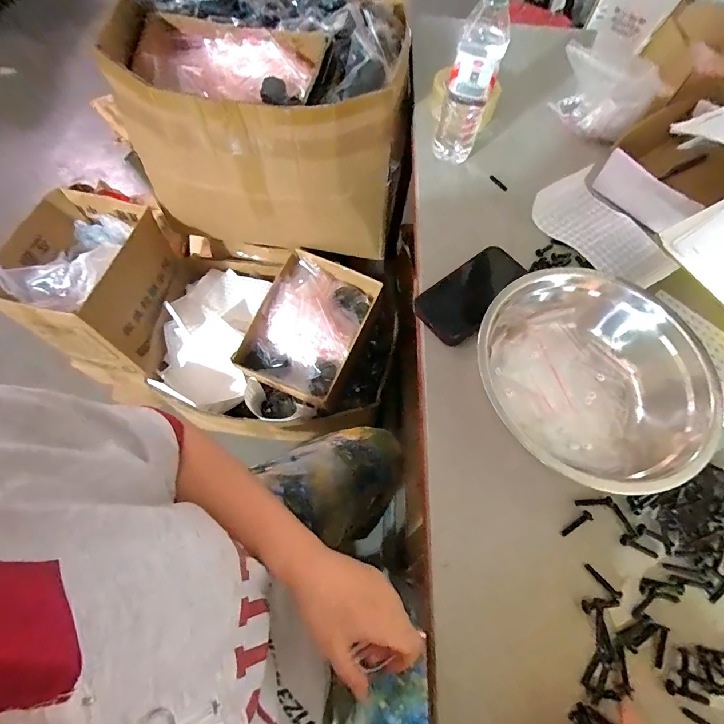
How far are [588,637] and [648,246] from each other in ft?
1.705

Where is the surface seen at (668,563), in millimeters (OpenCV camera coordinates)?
(316, 207, 397)

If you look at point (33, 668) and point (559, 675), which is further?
point (559, 675)

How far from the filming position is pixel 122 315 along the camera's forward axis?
0.915 metres

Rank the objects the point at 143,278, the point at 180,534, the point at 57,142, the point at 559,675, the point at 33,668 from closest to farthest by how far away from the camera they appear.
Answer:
1. the point at 33,668
2. the point at 180,534
3. the point at 559,675
4. the point at 143,278
5. the point at 57,142

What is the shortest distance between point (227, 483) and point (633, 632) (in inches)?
16.33

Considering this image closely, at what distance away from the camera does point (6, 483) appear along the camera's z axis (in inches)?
7.74

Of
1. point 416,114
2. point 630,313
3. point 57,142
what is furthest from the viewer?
point 57,142

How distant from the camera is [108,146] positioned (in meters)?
1.874

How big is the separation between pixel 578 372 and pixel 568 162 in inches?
15.11

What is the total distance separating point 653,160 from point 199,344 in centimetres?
97.3

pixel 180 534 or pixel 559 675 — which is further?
pixel 559 675

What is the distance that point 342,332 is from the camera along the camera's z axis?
0.920m

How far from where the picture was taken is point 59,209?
92.4cm

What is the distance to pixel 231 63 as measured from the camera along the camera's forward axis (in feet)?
2.335

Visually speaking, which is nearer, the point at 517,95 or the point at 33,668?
the point at 33,668

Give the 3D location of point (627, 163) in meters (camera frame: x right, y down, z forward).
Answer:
(0.382, -0.285, 0.553)

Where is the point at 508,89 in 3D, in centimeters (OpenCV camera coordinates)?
(27.4, -51.1, 72.3)

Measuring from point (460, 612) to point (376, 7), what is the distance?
979 mm

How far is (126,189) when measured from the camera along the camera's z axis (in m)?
1.818

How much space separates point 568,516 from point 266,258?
89.4cm

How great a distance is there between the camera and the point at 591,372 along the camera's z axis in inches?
18.72

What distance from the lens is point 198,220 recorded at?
0.934 m
